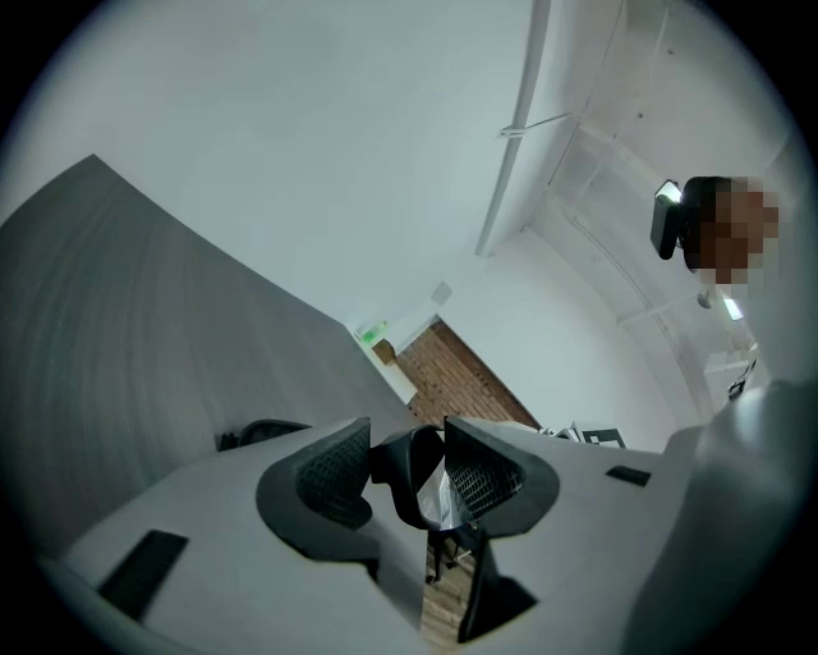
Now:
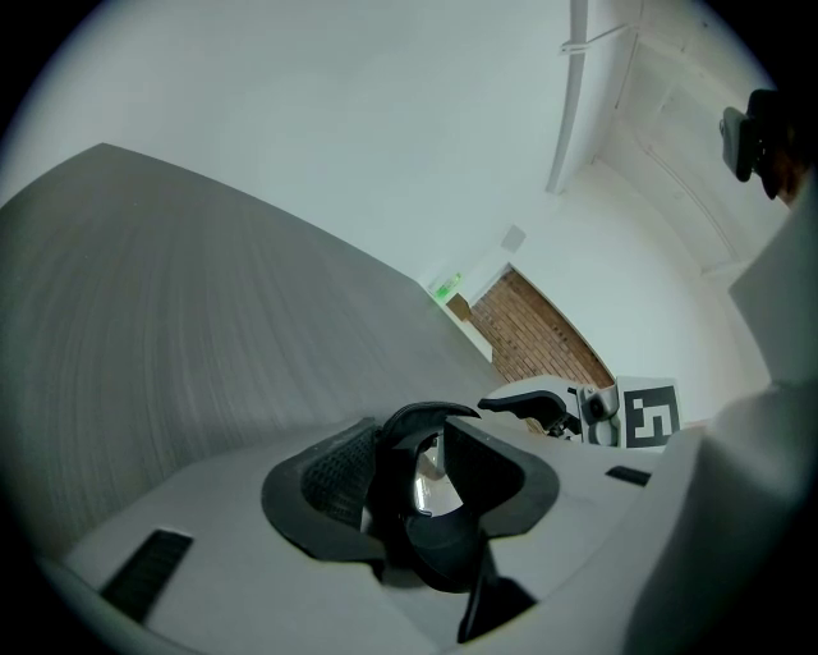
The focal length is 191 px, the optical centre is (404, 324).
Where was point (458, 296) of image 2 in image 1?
[384, 341]
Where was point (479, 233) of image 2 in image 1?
[408, 286]
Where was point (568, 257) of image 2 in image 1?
[489, 312]
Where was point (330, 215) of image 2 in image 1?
[262, 260]
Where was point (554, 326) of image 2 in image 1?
[475, 373]
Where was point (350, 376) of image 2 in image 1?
[239, 398]
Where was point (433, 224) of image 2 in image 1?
[361, 276]
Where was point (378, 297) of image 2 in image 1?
[289, 339]
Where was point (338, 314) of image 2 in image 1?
[242, 351]
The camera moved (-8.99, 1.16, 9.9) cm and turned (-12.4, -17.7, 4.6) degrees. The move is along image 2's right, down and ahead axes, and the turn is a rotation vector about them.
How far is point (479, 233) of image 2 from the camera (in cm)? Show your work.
In image 1: (408, 286)
Lens distortion: too large to triangulate
Depth: about 118.1 cm
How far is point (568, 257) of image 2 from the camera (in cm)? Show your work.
In image 1: (489, 312)
Lens distortion: too large to triangulate
Depth: about 140.8 cm
